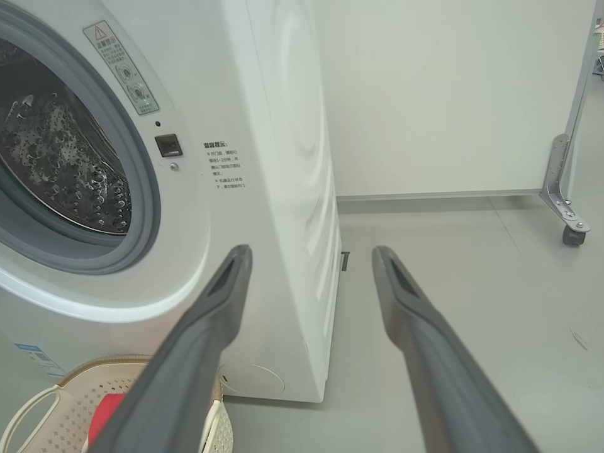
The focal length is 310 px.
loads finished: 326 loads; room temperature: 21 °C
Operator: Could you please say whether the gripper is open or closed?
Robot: It is open.
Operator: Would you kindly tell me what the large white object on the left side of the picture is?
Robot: It is a front-loading washing machine.
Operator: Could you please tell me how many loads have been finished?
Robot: 326 loads
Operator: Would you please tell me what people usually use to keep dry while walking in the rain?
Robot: An umbrella or a raincoat.
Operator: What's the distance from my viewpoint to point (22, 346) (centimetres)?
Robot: approx. 55.9 cm
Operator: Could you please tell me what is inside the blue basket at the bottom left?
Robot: The basket is beige, with something red inside.
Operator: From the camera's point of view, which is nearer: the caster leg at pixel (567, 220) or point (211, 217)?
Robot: point (211, 217)
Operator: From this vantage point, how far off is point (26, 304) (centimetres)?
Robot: approx. 47.0 cm
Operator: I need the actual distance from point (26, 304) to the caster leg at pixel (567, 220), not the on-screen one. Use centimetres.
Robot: approx. 117.4 cm
